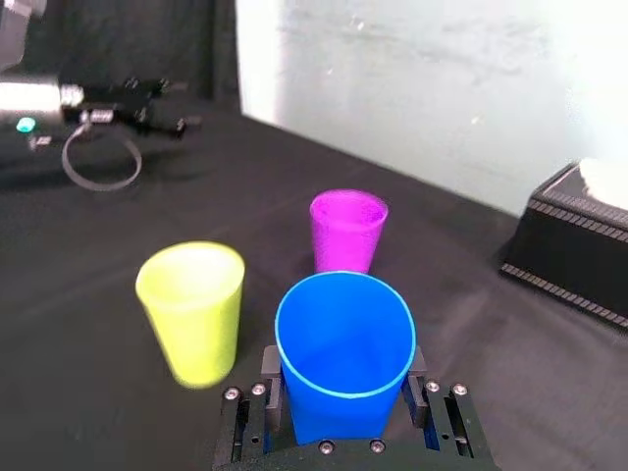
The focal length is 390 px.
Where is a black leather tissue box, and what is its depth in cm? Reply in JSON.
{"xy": [580, 254], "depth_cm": 33.8}
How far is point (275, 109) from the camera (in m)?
1.172
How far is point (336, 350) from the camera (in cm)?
20.0
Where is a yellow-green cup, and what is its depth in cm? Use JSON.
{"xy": [193, 309], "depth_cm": 21.2}
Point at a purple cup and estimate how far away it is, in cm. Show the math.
Position in the image: (348, 231)
Opposite edges: (311, 230), (381, 232)
Apparent span = √((381 − 311)² + (232 − 230)²) = 70 px
Actual span ≈ 5.9 cm
Depth = focal length × actual span / apparent span = 390 × 5.9 / 70 = 32.9 cm
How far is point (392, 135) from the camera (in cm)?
91.5
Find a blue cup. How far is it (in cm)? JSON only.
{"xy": [344, 353], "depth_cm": 20.0}
